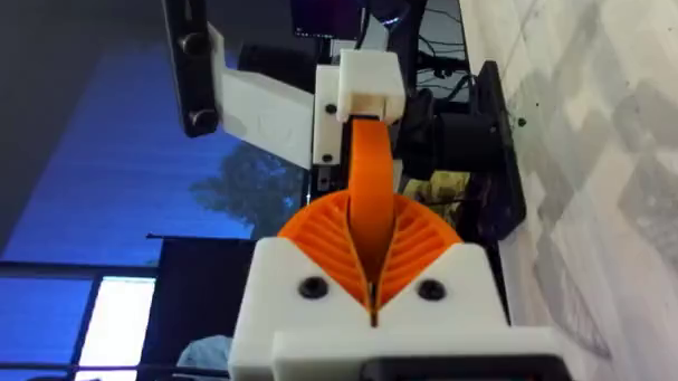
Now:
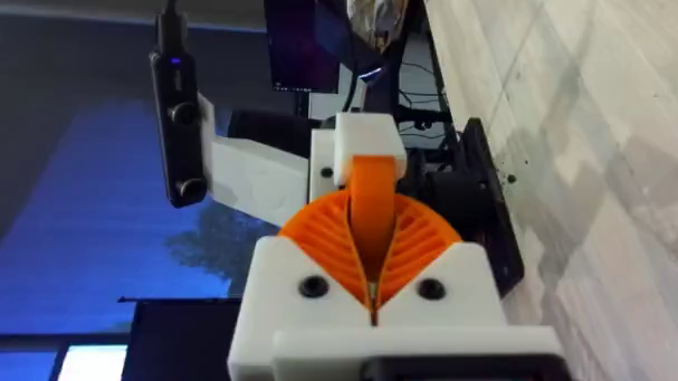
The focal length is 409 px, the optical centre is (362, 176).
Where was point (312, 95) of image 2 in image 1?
[333, 42]
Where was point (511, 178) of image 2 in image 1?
[521, 121]
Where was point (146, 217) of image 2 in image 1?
[171, 160]
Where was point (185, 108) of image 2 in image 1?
[195, 38]
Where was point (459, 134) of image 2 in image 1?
[474, 78]
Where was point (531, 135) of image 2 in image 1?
[544, 77]
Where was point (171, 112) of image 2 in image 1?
[182, 42]
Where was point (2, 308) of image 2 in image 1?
[42, 240]
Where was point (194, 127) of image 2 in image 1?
[205, 59]
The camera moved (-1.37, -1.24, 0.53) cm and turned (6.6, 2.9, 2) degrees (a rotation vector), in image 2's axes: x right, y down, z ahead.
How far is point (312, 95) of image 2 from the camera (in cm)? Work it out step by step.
In image 1: (333, 42)
Lens distortion: small
Without the rotation = (333, 42) rotated by (-6.6, -2.9, -2) degrees = (310, 93)
Disparity in x = 310 - 312 = -2 px, too small to triangulate
Estimated depth: about 275.1 cm
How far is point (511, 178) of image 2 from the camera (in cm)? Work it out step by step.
In image 1: (521, 121)
Lens distortion: small
Without the rotation = (521, 121) rotated by (-6.6, -2.9, -2) degrees = (495, 164)
Disparity in x = 495 - 511 = -16 px
Pixels from centre = 495 - 362 = 133 px
Depth = (focal length * move right - pixels from centre * move ahead) / disparity = (409 * (-1.37) - 133 * 0.53) / (-16) = (-560.33 - 70.49) / (-16) = -630.82 / (-16) = 39.4 cm
